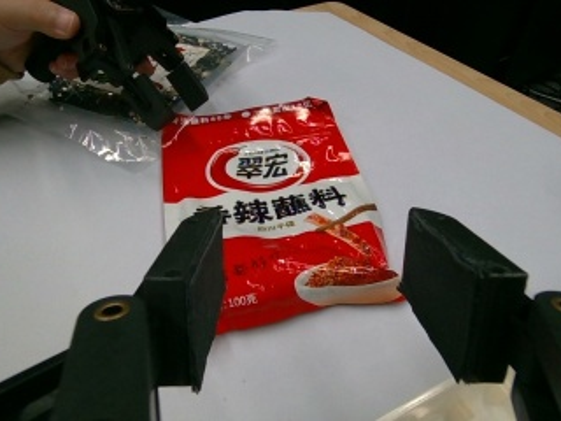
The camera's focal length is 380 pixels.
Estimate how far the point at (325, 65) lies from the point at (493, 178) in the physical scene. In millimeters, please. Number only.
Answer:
232
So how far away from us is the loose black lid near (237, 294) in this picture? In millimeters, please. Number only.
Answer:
no loose black lid in view
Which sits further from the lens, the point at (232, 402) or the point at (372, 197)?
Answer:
point at (372, 197)
